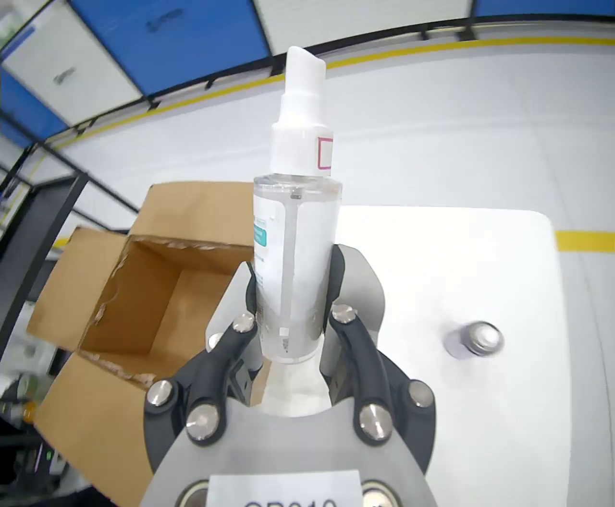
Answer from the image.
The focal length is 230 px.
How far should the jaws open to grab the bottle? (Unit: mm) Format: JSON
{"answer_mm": 36}

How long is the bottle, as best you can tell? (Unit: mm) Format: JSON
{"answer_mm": 140}

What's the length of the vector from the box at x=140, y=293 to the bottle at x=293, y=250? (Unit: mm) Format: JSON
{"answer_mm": 514}

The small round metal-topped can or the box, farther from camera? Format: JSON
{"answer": "box"}

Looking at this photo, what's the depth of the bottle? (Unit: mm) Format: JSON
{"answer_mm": 96}

